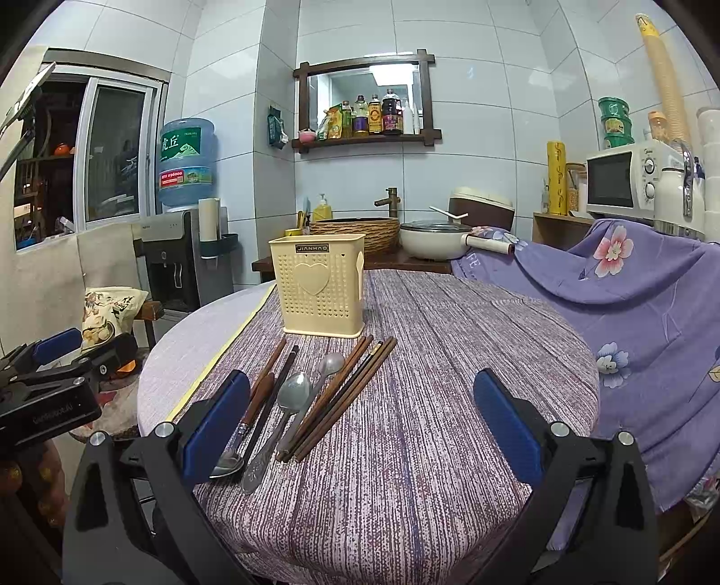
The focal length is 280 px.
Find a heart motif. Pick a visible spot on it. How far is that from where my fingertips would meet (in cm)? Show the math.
Where the fingertips would meet: at (362, 366), depth ≈ 12.9 cm
Heart motif: at (318, 286), depth ≈ 41.6 cm
Ahead = object depth - fingertip depth = 41.6 - 12.9 = 28.7 cm
Right of the fingertips ≈ -6.3 cm
Down from the fingertips ≈ -4.2 cm
Distance = sqrt(ahead^2 + right^2 + down^2) = sqrt(28.7^2 + (-6.3)^2 + (-4.2)^2) = 29.7 cm
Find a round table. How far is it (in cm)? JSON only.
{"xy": [450, 360], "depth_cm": 35.1}
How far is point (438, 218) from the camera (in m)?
1.334
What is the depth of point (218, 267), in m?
1.107
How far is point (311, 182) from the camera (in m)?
1.419
